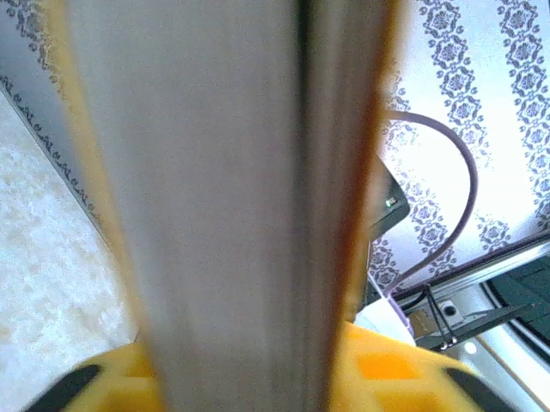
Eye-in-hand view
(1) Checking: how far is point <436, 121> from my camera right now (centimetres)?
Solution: 68.2 cm
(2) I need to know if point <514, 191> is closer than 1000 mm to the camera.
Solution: Yes
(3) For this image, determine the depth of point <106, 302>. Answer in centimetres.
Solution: 56.0 cm
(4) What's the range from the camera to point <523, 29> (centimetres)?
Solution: 63.1 cm
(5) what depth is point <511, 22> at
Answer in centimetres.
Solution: 62.6 cm
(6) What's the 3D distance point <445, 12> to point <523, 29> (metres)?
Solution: 0.160 m
